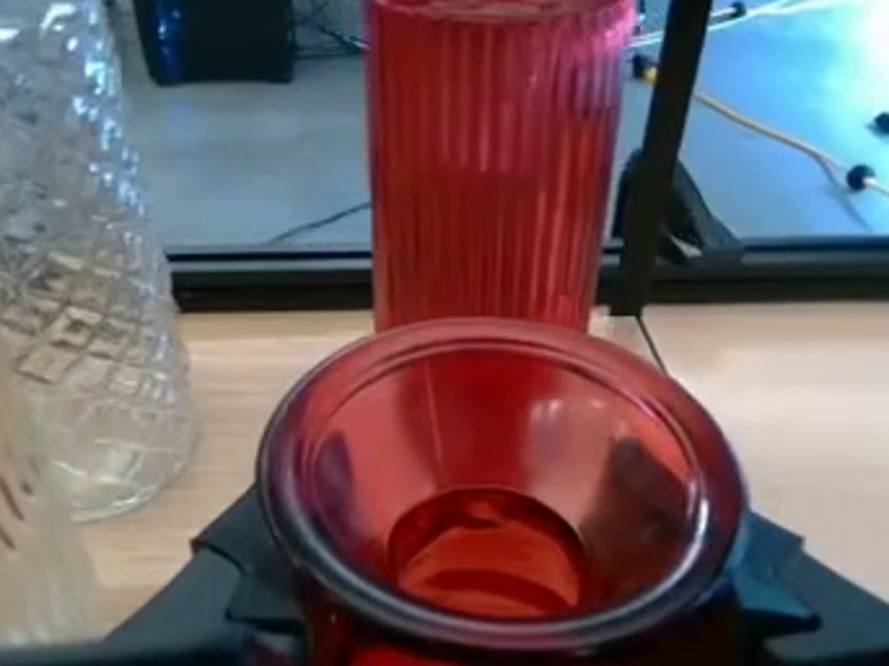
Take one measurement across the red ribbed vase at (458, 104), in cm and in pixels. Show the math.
Physical span ≈ 4.1 cm
Edges: (368, 103), (619, 106)
Span in pixels = sqrt((619 - 368)^2 + (106 - 103)^2) = 251 px
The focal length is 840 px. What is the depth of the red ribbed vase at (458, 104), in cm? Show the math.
Depth = focal length * physical span / span in pixels = 840 * 4.1 / 251 = 13.7 cm
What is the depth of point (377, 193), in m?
0.155
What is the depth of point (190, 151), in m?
2.330
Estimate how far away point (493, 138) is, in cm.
13.1
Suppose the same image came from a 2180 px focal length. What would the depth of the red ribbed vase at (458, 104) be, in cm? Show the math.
Depth = focal length * physical span / span in pixels = 2180 * 4.1 / 251 = 35.6 cm
